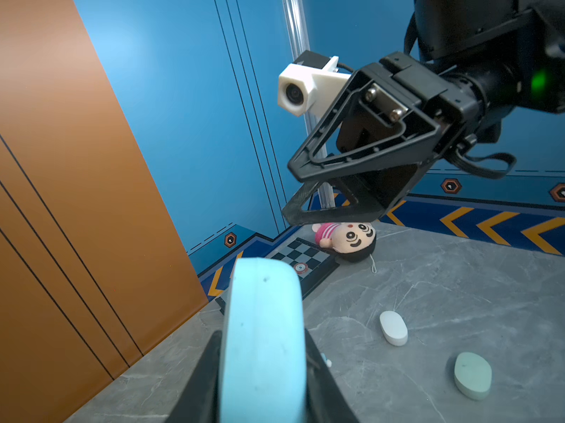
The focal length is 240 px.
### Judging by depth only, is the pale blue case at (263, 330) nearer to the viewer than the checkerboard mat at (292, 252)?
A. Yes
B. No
A

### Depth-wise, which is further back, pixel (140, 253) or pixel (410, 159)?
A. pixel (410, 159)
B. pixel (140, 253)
B

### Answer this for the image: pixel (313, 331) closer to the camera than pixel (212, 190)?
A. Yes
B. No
A

